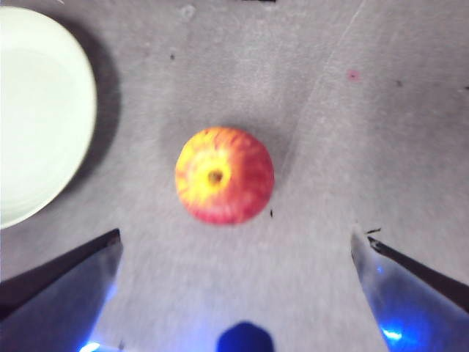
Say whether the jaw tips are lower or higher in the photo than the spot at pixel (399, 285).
higher
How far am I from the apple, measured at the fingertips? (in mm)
92
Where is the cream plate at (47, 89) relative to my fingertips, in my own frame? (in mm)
left 179 / up 34 / forward 202
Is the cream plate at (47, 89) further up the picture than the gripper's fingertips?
yes
